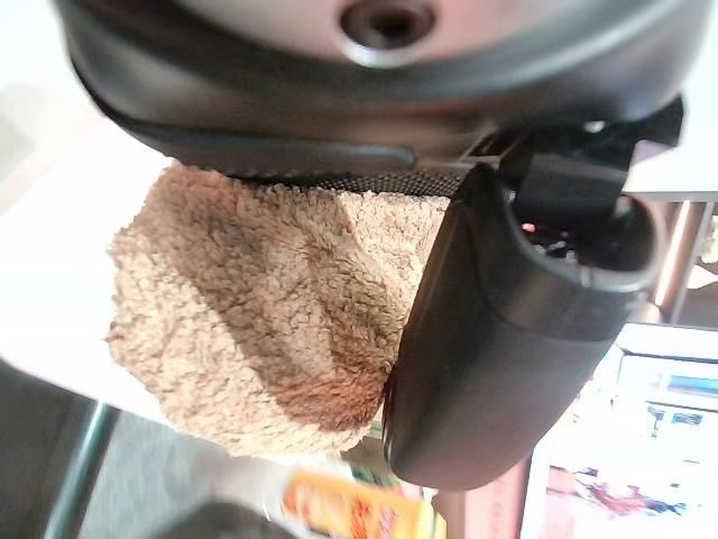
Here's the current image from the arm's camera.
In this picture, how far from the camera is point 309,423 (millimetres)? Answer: 91 millimetres
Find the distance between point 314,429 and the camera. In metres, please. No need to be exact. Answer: 0.09 metres
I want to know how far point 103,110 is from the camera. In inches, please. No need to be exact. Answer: 2 inches
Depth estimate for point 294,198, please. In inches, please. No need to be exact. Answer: 3 inches
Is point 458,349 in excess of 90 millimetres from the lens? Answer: no
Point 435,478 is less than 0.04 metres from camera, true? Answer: no
